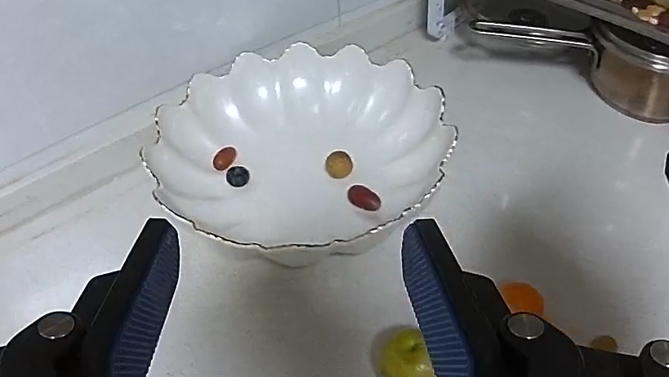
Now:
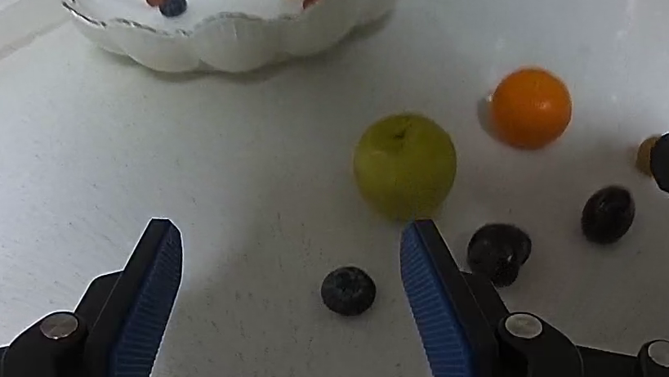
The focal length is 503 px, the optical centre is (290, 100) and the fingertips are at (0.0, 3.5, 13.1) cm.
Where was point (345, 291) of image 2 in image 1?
out of view
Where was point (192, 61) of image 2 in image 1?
[252, 242]
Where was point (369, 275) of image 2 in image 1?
out of view
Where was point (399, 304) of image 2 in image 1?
out of view
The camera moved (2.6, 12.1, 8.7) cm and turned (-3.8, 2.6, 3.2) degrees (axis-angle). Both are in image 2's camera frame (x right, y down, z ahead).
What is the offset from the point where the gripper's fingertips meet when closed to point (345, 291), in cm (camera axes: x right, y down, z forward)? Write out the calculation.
In image 1: out of view, so can't triangulate
Depth ≈ 19.4 cm
Right of the camera ≈ 2.2 cm
Down from the camera ≈ 7.8 cm
From the fingertips = (right, down, depth) − fingertips = (2.2, 7.8, 19.4) − (0.0, 3.5, 13.1) = (2.2, 4.3, 6.3) cm
Between the fingers? no
